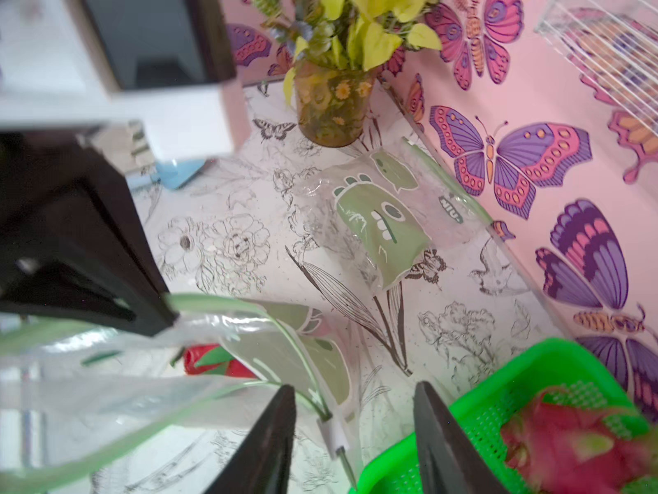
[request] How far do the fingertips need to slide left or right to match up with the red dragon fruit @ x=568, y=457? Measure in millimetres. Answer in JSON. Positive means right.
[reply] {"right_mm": 235}
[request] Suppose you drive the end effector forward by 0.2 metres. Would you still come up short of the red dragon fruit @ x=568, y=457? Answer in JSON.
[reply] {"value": false}
